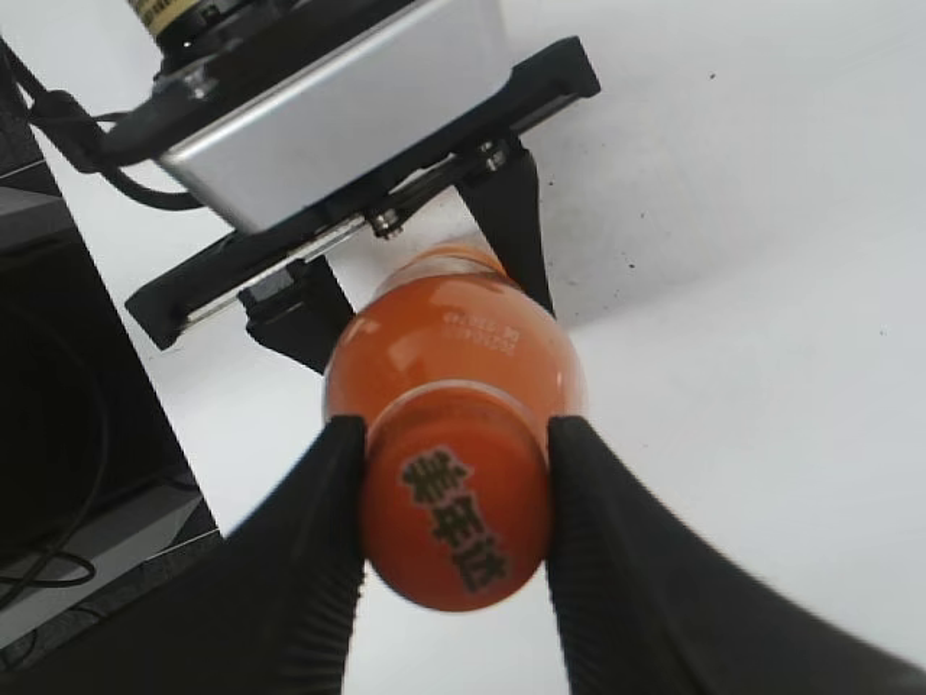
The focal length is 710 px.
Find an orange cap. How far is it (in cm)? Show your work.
Pixel: (455, 503)
Edge pixels: (455, 385), (455, 610)
Apparent size = 610 - 385 = 225 px
Real size ≈ 3.4 cm
Depth = focal length * real size / apparent size = 710 * 3.4 / 225 = 10.7 cm
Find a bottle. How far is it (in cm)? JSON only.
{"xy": [455, 368], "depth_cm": 14.4}
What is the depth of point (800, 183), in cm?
32.4
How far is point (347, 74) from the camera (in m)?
0.135
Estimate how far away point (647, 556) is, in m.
0.078
